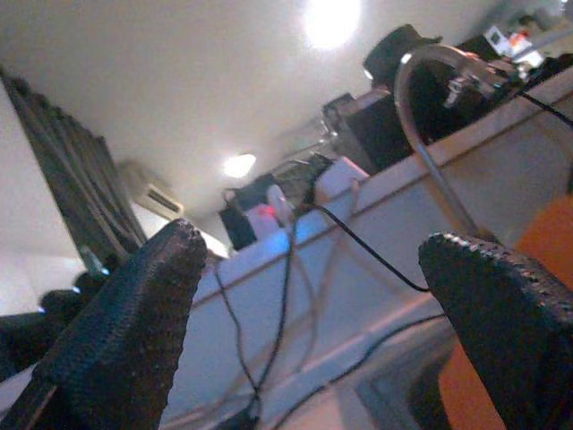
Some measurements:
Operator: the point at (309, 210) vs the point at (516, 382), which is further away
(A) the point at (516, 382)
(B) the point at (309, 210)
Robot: B
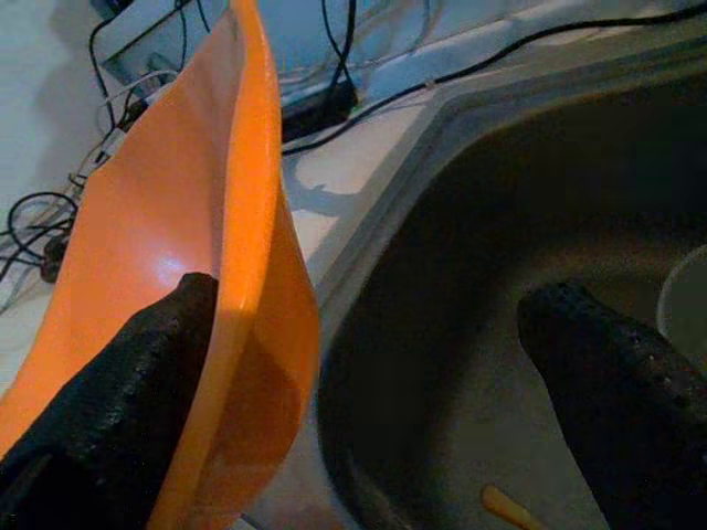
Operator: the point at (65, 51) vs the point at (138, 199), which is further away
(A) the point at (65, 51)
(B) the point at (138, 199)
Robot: A
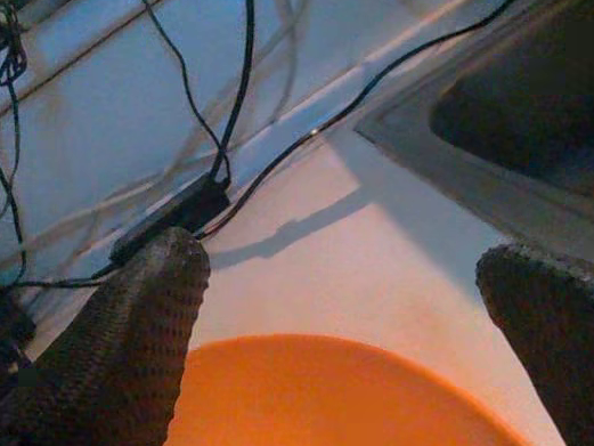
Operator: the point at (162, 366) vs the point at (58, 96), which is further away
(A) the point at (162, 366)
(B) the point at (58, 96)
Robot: B
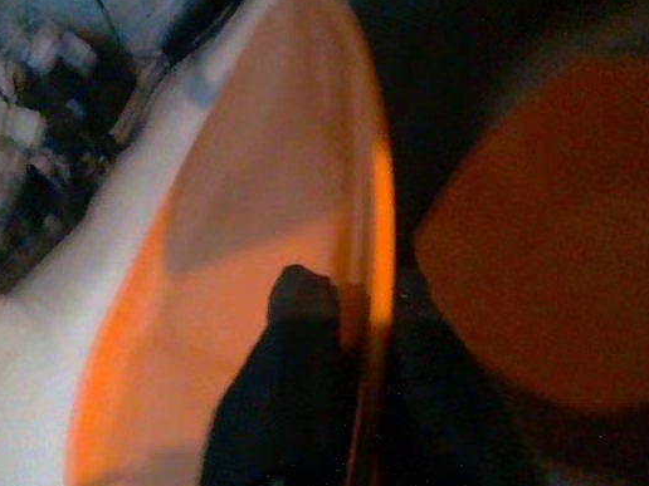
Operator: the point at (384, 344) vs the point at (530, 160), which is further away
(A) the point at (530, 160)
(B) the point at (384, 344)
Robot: A
